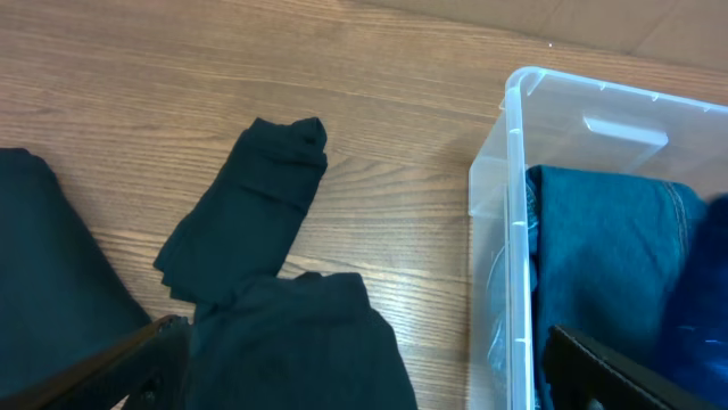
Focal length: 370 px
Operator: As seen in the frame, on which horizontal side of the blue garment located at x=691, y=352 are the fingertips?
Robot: left
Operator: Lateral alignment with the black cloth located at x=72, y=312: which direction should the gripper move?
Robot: left
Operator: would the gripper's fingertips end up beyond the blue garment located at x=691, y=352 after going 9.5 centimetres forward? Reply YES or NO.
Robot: NO
